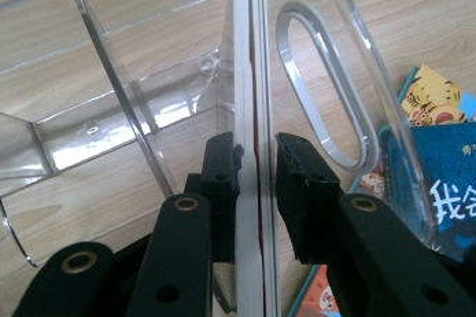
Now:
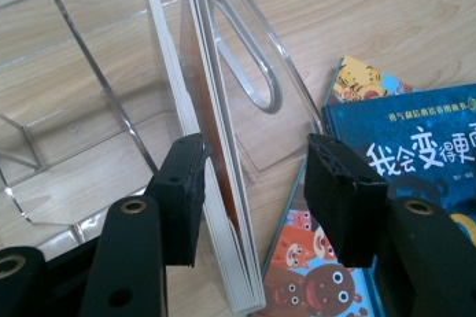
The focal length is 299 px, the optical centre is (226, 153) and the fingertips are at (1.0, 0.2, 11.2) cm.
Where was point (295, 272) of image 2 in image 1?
[327, 316]
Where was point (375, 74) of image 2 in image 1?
[453, 92]
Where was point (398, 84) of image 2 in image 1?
out of view
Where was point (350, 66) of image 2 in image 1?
[425, 79]
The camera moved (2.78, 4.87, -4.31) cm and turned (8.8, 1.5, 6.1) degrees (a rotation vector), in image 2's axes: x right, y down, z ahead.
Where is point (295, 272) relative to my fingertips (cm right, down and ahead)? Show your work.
Match in image 1: (327, 316)
Lens distortion: small
With the camera's turn undone = (327, 316) rotated by (-8.8, -1.5, -6.1) degrees = (349, 366)
Disparity in y = 366 - 272 = 94 px
Pixels from centre = 366 - 153 = 213 px
Depth = (focal length · move down - pixels from centre · move ahead) / disparity = (299 · 4.87 - 213 · (-4.31)) / 94 = (1456.13 - (-918.03)) / 94 = 2374.16 / 94 = 25.3 cm
Right of the camera = (x - centre x) · depth / focal length = (295 - 226) · 25.3 / 299 = 5.8 cm
Down from the camera = (y - centre y) · depth / focal length = (272 - 153) · 25.3 / 299 = 10.1 cm
Offset = (right, down, depth) - fingertips = (5.8, 10.1, 25.3) - (1.0, 0.2, 11.2) = (4.8, 9.9, 14.1) cm
Between the fingers? no
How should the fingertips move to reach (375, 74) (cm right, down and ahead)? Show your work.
Match in image 1: (453, 92)
Lens distortion: small
With the camera's turn undone = (453, 92) rotated by (-8.8, -1.5, -6.1) degrees = (431, 117)
Disparity in x = 431 - 375 = 56 px
Pixels from centre = 431 - 226 = 205 px
Depth = (focal length · move right - pixels from centre · move ahead) / disparity = (299 · 2.78 - 205 · (-4.31)) / 56 = (831.22 - (-883.55)) / 56 = 1714.77 / 56 = 30.6 cm
Right of the camera = (x - centre x) · depth / focal length = (375 - 226) · 30.6 / 299 = 15.2 cm
Down from the camera = (y - centre y) · depth / focal length = (74 - 153) · 30.6 / 299 = -8.1 cm
Offset = (right, down, depth) - fingertips = (15.2, -8.1, 30.6) - (1.0, 0.2, 11.2) = (14.2, -8.3, 19.4) cm
Between the fingers? no
